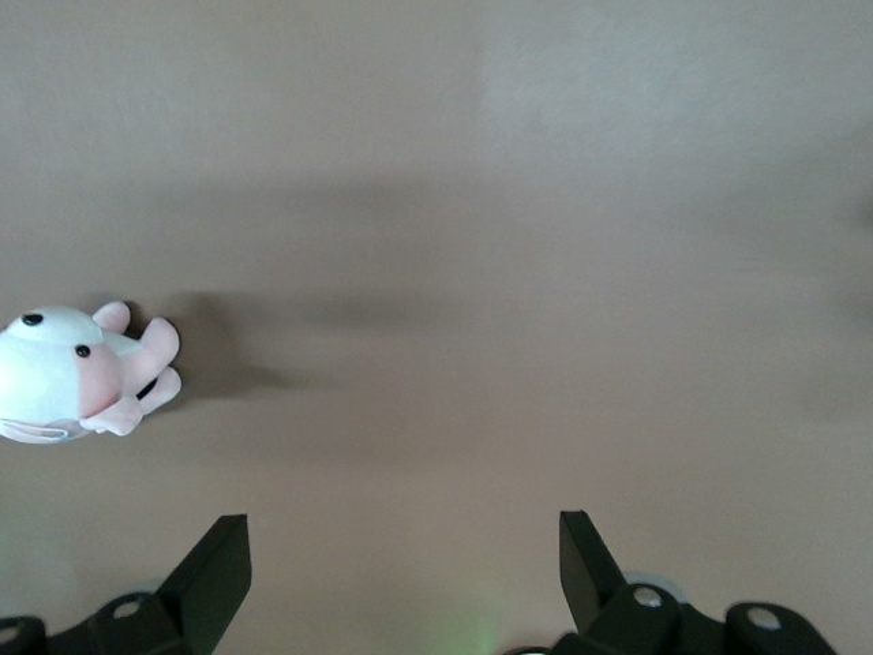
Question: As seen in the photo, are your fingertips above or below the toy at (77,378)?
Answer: Below.

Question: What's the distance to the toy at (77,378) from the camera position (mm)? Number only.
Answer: 422

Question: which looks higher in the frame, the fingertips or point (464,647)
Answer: The fingertips.

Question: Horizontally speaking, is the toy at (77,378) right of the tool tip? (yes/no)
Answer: No.

